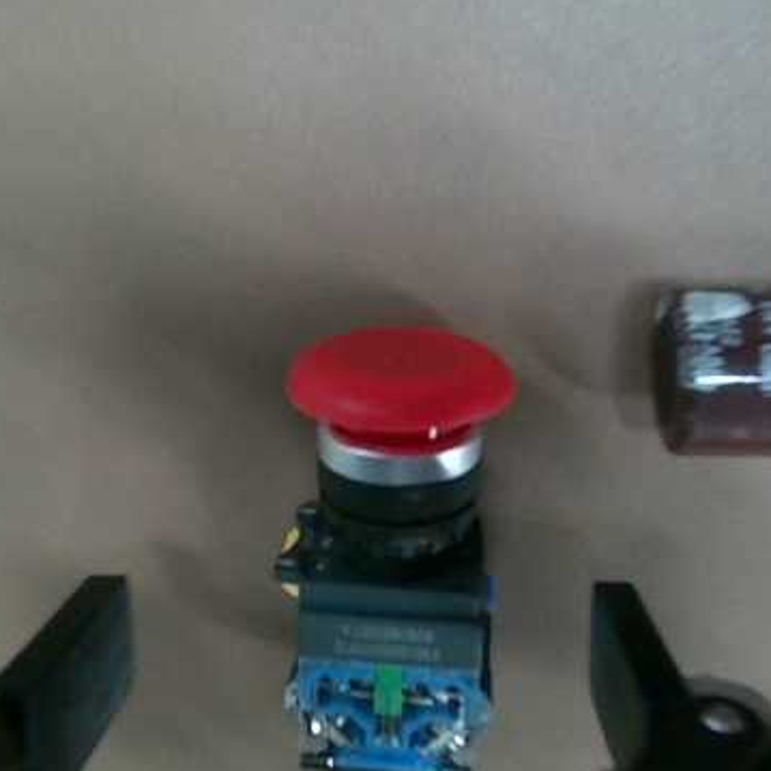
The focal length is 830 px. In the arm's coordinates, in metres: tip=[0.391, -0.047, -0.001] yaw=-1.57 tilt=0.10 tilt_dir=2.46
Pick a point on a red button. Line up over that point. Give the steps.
Red button: at (396, 537)
Where the gripper would land: (369, 606)
Gap right in the picture: about 0.008 m
Gap up in the picture: about 0.024 m
Picture right, in the arm's axes = (cos(yaw), sin(yaw)) = (cos(-1.57), sin(-1.57)) = (0.001, -1.000)
Picture up, in the arm's axes = (-sin(yaw), cos(yaw)) = (1.000, 0.001)
Move = gap right * picture right + gap up * picture up = 0.008 * (0.001, -1.000) + 0.024 * (1.000, 0.001) = (0.024, -0.008) m
Target = tip + move = (0.391, -0.047) + (0.024, -0.008) = (0.415, -0.055) m
Distance to move = sqrt(0.024^2 + (-0.008)^2) = 0.025 m
Lined up before moving (within 0.02 m)? 0.025 >= 0.02, so no
